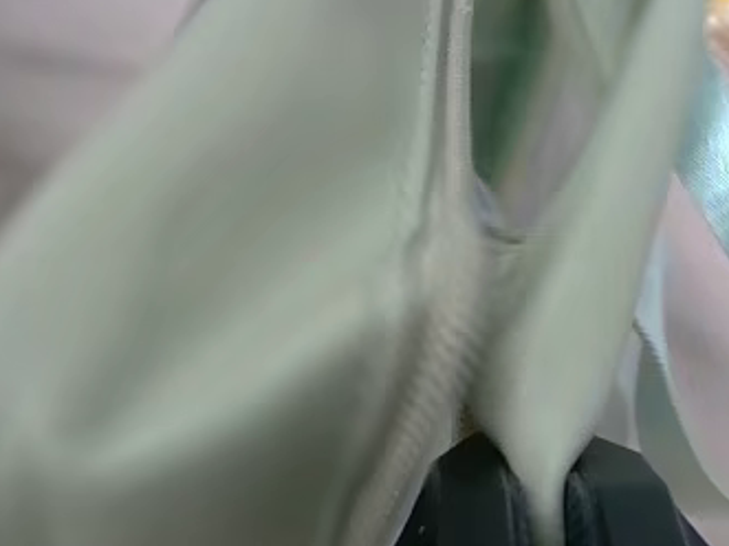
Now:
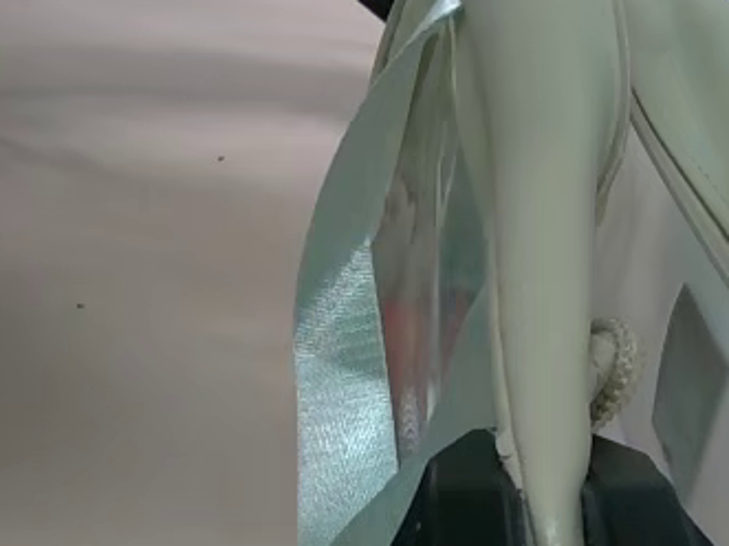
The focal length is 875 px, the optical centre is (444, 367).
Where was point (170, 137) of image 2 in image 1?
out of view
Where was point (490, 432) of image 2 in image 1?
on the gripper
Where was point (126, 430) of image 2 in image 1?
out of view
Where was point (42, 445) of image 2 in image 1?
out of view
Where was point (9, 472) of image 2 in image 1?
out of view
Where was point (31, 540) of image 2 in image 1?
out of view
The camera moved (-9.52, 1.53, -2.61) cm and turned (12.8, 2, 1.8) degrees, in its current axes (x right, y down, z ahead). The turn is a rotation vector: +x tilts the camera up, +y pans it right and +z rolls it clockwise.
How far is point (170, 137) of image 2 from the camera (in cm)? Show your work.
In image 1: out of view, so can't triangulate
Depth by eye ≈ 38.8 cm
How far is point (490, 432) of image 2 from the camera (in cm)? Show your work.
In image 1: it moves with the camera, so can't triangulate
Depth by eye ≈ 8.6 cm
